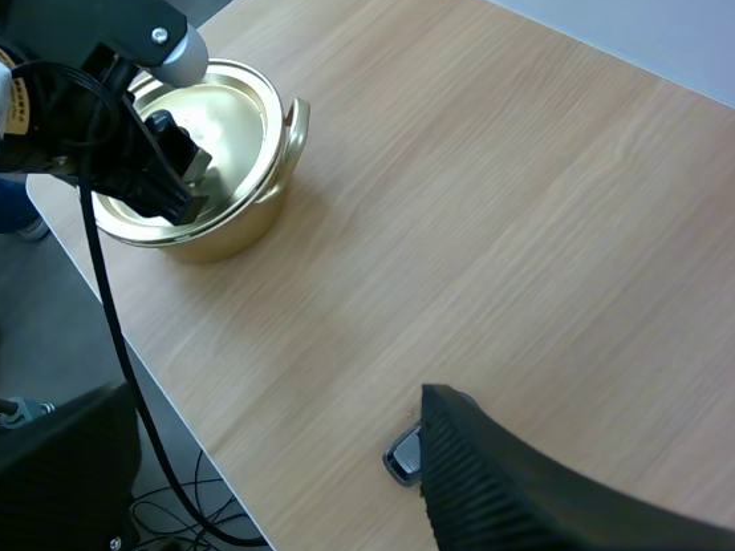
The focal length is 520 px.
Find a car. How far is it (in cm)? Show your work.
Pixel: (400, 456)
Opposite edges: (400, 485), (402, 434)
Apparent size = sqrt((402 - 400)**2 + (485 - 434)**2) = 51 px
True size ~ 2.9 cm
Distance from the camera = focal length * true size / apparent size = 520 * 2.9 / 51 = 29.6 cm
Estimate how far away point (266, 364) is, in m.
0.37
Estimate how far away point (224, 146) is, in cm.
39.0
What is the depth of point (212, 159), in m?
0.39
